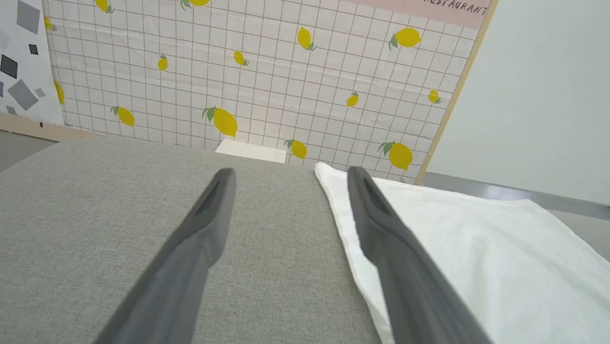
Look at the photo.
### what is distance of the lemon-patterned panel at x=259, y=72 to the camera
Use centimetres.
84.4 cm

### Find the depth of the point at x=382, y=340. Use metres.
0.228 m

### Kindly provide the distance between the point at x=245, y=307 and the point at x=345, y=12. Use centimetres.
77.7 cm

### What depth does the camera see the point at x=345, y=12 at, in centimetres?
76.3 cm

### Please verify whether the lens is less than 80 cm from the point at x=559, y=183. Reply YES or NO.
NO

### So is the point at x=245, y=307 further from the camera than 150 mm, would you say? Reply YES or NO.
YES

